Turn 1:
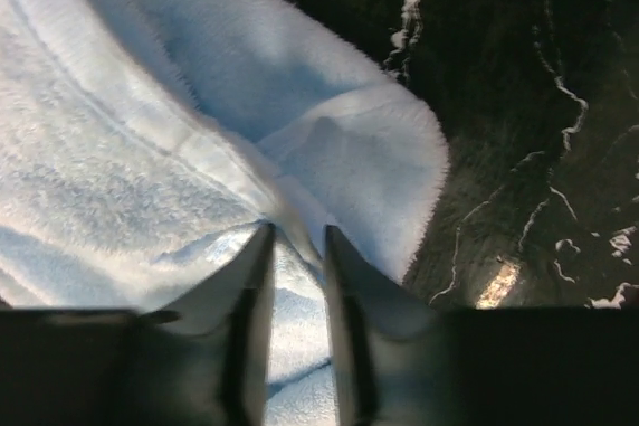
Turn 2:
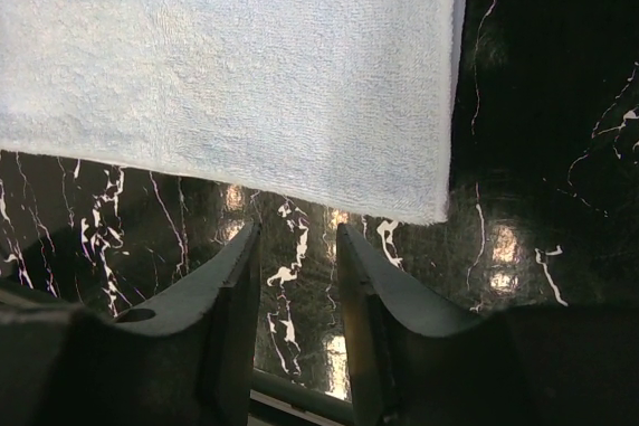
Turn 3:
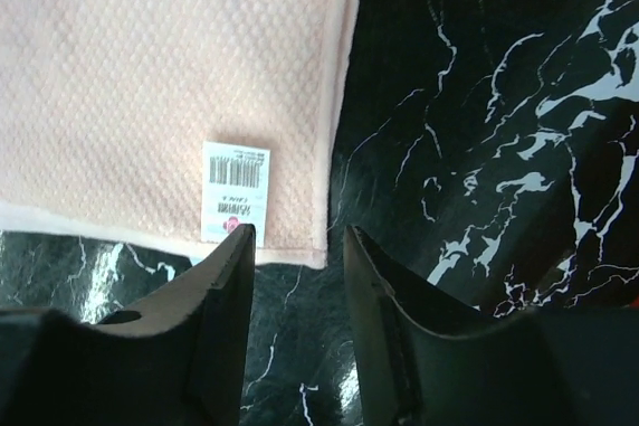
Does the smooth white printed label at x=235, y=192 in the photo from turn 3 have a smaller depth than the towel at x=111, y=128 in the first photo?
No
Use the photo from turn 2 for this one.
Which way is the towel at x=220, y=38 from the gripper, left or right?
Left
